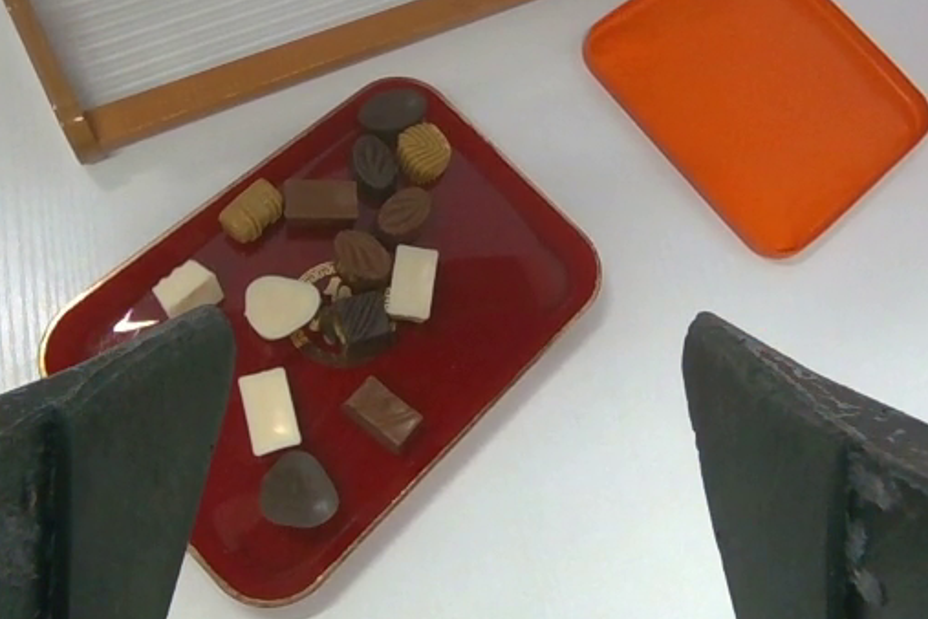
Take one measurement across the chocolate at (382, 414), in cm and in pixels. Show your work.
Physical size: about 3.3 cm
Opposite edges: (354, 392), (410, 436)
Size in the image = sqrt((410 - 354)^2 + (436 - 392)^2) = 71 px
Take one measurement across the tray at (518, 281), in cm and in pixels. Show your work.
Physical size: about 16.8 cm
Opposite edges: (215, 198), (442, 454)
Size in the image = sqrt((442 - 215)^2 + (454 - 198)^2) = 342 px
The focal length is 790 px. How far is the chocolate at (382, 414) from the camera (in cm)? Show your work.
Depth = focal length * physical size / size in the image = 790 * 3.3 / 71 = 36.7 cm
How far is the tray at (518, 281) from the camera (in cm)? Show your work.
Depth = focal length * physical size / size in the image = 790 * 16.8 / 342 = 38.8 cm
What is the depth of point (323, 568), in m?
0.338
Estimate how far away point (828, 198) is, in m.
0.489
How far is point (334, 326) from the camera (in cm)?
38.5
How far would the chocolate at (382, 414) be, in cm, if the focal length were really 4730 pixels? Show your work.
Depth = focal length * physical size / size in the image = 4730 * 3.3 / 71 = 219.8 cm
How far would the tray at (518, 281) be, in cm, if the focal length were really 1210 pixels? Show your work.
Depth = focal length * physical size / size in the image = 1210 * 16.8 / 342 = 59.4 cm
